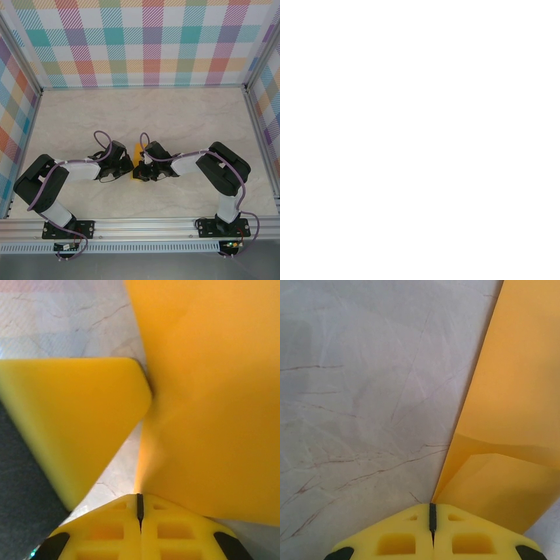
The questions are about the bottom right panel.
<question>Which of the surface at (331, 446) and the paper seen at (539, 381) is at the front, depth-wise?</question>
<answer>surface at (331, 446)</answer>
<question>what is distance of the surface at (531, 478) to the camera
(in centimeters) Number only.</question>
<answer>12.3</answer>
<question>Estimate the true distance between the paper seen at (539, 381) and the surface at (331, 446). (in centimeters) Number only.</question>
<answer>9.3</answer>
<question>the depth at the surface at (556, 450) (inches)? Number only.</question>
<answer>5.2</answer>
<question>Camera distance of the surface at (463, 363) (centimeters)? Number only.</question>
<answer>9.0</answer>
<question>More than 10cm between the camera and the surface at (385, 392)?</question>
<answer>No.</answer>
